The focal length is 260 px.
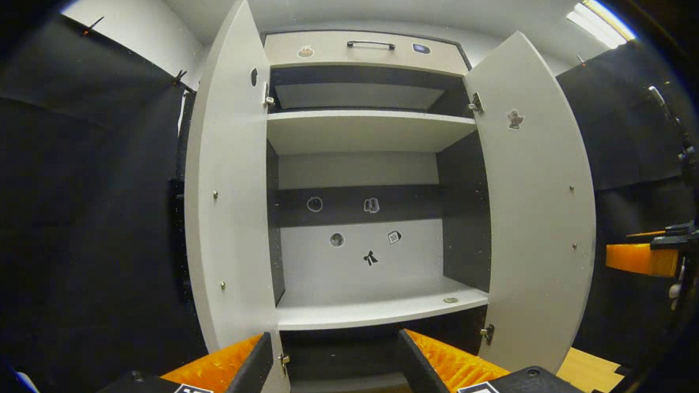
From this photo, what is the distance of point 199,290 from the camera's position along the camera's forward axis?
16.5 cm

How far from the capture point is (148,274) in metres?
0.710

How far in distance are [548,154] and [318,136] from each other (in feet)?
1.593

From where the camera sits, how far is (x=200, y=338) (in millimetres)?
898

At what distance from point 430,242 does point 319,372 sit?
1.762 feet

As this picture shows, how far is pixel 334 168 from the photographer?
0.741m

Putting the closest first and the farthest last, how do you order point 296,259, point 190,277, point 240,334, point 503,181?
point 190,277
point 240,334
point 503,181
point 296,259

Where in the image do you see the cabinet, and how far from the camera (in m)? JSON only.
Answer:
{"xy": [367, 55], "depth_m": 0.505}

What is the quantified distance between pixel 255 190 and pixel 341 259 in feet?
1.403

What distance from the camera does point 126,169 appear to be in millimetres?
667

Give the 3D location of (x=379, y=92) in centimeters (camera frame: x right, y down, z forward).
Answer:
(8.5, -33.0, 65.7)

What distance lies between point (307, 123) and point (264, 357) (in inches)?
18.86

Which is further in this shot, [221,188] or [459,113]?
[459,113]

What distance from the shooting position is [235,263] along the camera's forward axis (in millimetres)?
244

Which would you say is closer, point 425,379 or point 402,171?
point 425,379

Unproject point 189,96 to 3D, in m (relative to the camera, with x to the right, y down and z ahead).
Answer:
(-0.821, -0.627, 1.055)

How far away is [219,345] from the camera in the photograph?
0.158m

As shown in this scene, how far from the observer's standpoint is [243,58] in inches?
10.97

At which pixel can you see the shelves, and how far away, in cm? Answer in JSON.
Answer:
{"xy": [375, 311], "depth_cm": 47.8}
